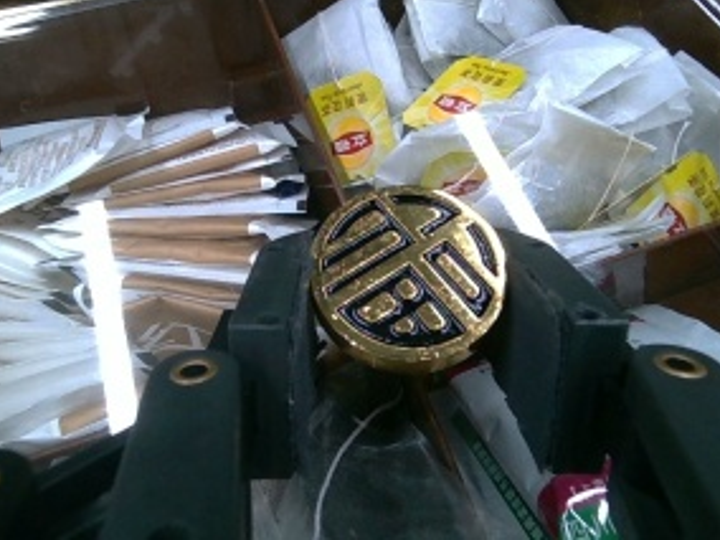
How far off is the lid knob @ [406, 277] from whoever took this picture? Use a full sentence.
The range from the camera to the lid knob @ [406, 277] is 8.9 cm.
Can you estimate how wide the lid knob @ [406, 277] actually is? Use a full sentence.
The lid knob @ [406, 277] measures 3.1 cm across.
